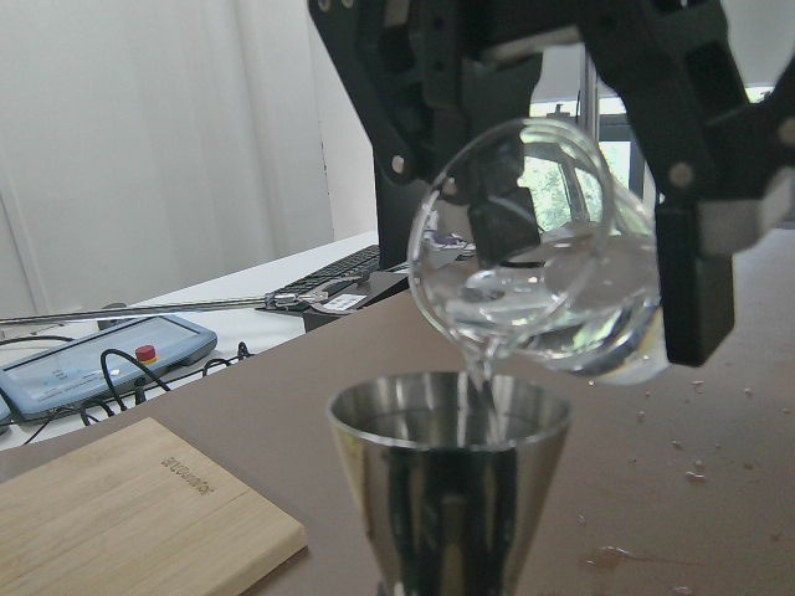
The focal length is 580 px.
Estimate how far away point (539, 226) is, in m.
0.15
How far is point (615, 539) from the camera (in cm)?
37.4
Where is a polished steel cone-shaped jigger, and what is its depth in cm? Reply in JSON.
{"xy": [449, 499], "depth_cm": 9.6}
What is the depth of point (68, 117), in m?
2.24
